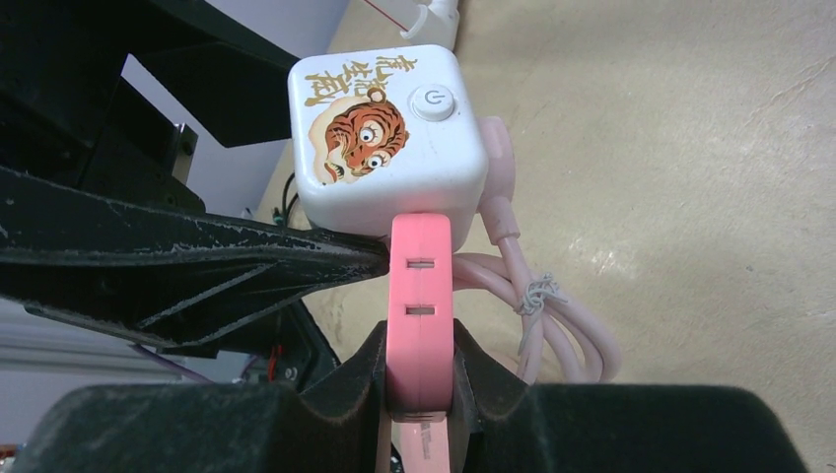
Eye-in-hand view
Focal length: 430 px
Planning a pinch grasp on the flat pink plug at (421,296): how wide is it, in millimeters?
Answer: 16 millimeters
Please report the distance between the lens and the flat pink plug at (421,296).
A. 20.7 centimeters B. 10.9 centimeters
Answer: B
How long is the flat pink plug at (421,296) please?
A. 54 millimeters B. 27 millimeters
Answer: A
